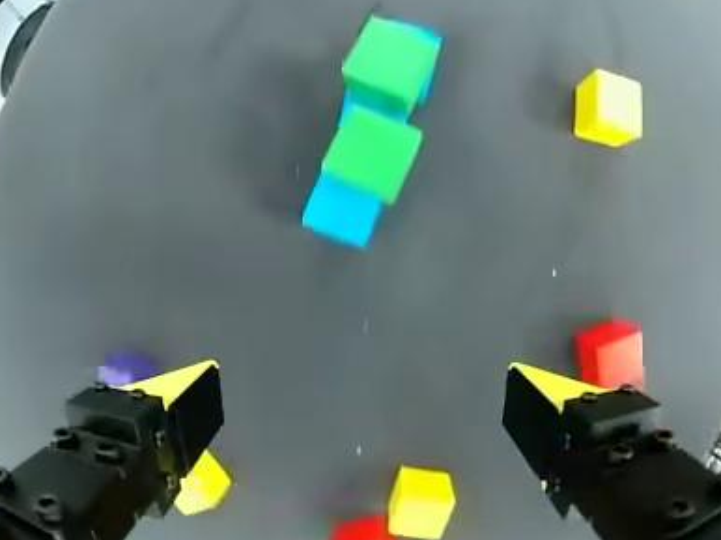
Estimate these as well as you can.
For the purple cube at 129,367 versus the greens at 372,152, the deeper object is the purple cube.
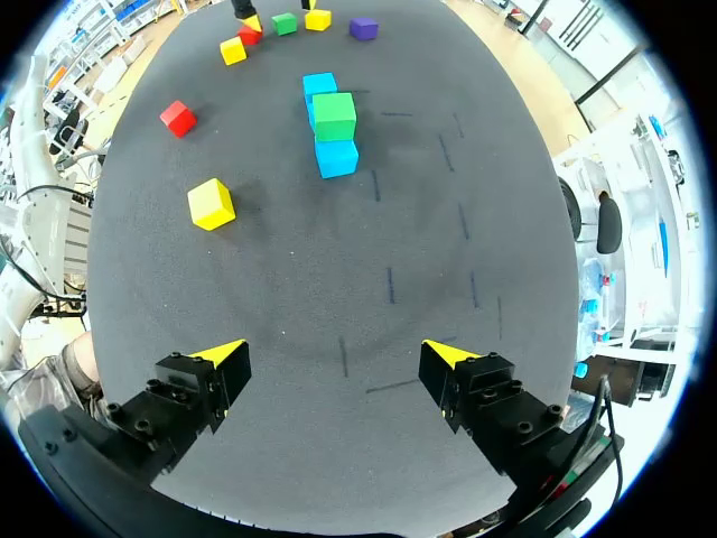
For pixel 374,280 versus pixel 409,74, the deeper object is pixel 409,74.
